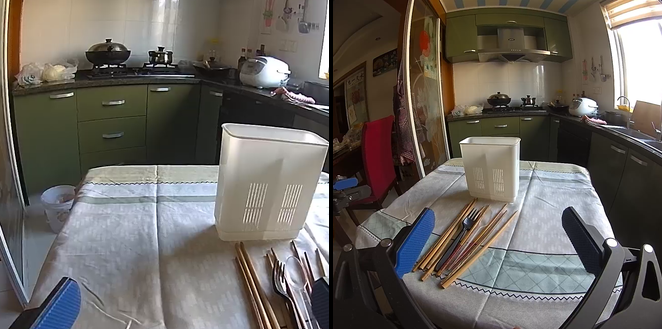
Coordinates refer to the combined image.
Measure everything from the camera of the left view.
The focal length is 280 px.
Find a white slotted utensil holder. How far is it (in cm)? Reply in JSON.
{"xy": [270, 185], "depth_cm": 35.9}
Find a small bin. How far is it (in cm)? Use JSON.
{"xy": [57, 205], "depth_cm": 140.0}
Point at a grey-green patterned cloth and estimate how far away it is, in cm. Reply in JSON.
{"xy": [151, 269], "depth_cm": 34.1}
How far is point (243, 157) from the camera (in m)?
0.333
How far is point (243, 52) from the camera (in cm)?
204.0
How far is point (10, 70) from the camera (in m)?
1.378
